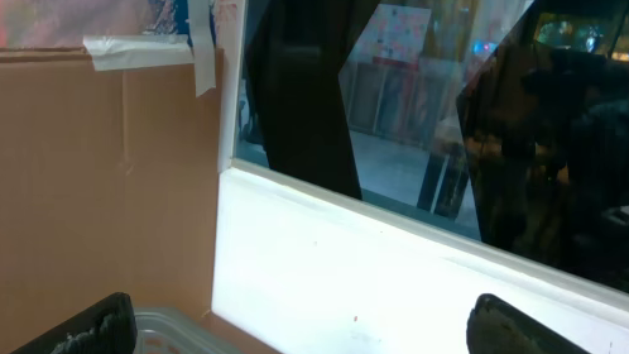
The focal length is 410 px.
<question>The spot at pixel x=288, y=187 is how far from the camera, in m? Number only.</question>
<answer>0.807</answer>
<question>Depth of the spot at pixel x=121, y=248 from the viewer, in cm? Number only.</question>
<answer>68.2</answer>
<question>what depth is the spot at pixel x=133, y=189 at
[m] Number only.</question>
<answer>0.667</answer>
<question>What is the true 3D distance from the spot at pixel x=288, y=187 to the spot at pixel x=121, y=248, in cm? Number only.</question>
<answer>31.8</answer>
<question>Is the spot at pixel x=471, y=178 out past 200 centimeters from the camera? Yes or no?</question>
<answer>No.</answer>
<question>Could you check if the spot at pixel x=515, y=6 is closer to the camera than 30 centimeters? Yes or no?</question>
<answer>No.</answer>
